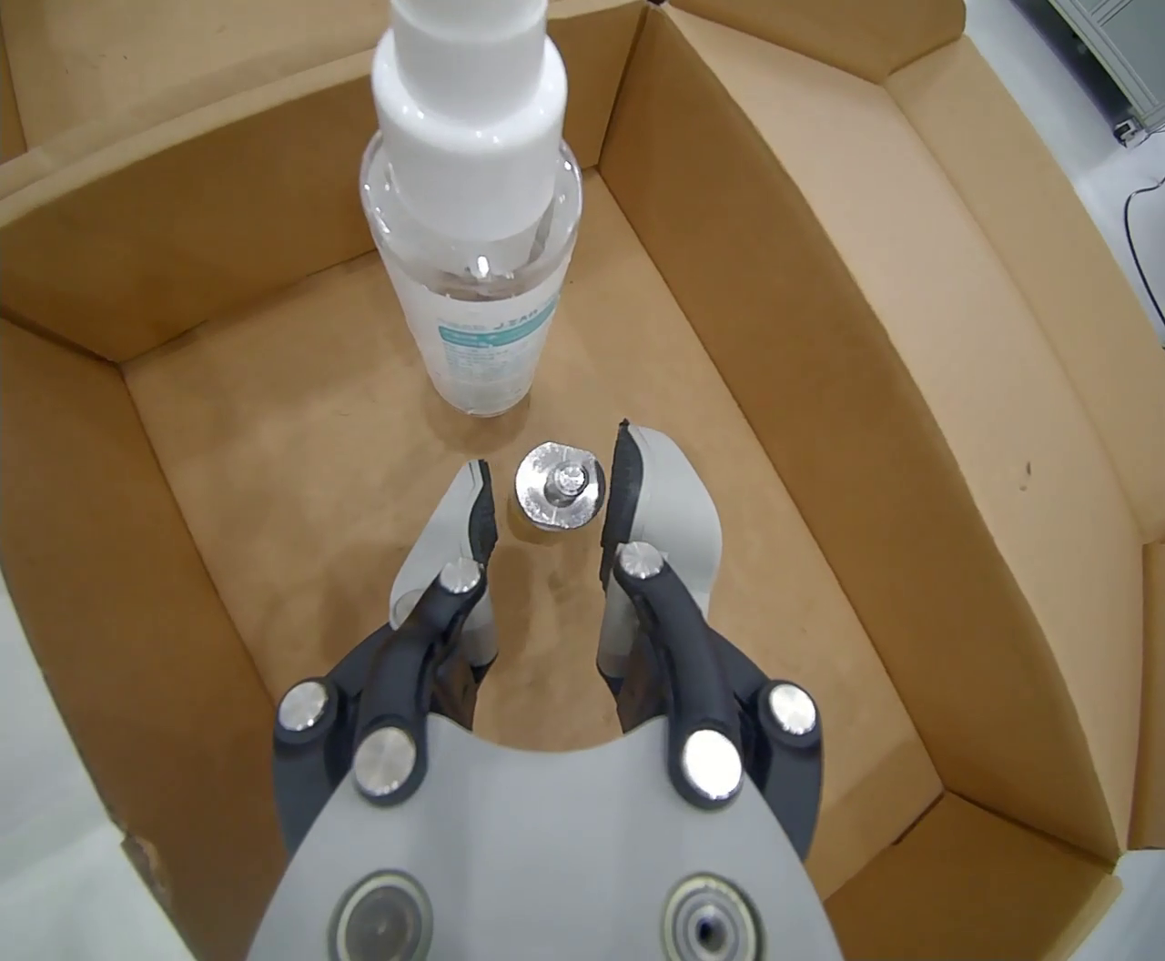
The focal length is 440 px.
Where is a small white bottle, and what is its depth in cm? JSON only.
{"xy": [471, 185], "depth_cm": 6.1}
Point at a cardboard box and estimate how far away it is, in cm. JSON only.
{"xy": [228, 441], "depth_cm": 15.0}
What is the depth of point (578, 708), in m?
0.15
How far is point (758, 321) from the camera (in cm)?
15.4
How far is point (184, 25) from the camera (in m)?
0.17
